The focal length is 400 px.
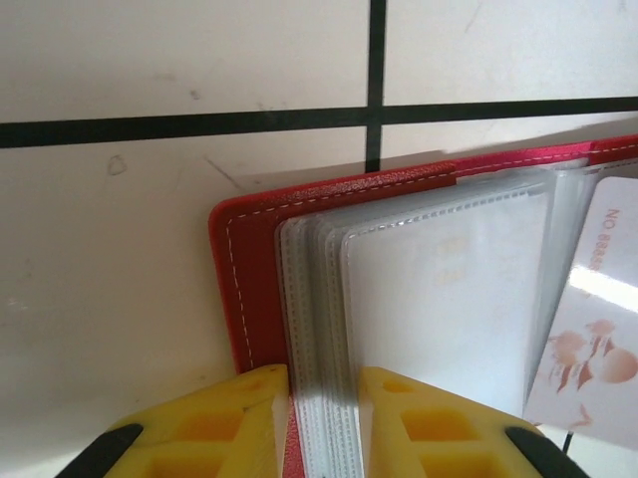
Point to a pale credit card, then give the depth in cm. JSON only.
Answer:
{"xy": [598, 300], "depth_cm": 11.5}

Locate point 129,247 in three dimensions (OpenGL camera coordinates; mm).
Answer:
(-36, -1, -76)

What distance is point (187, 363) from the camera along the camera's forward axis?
0.09 m

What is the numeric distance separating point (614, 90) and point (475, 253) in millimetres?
63

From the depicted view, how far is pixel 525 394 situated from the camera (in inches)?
4.89

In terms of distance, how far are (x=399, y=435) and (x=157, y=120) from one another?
0.07 metres

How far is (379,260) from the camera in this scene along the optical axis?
3.28 inches

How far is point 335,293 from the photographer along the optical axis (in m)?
0.08

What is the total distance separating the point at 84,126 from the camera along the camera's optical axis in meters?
0.07

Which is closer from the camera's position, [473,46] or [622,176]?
[473,46]

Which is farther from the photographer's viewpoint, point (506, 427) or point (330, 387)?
point (330, 387)

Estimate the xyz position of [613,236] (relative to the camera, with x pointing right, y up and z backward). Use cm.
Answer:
(8.4, 0.1, -11.1)

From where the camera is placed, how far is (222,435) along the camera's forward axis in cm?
7.0

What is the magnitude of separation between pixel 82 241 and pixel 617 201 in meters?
0.13

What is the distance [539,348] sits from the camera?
12.3cm

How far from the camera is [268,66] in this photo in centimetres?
7.3

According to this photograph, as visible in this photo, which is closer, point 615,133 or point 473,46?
point 473,46

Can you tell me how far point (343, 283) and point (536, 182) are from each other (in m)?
0.05
